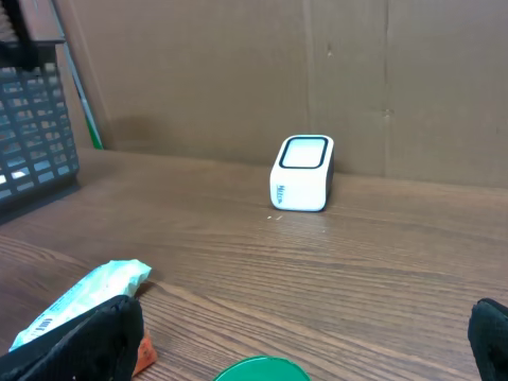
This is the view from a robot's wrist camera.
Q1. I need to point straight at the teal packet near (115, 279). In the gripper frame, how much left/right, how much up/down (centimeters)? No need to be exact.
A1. Move 21 centimeters to the left and 17 centimeters down.

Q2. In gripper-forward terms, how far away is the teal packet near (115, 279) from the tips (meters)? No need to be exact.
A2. The teal packet near (115, 279) is 0.22 meters ahead.

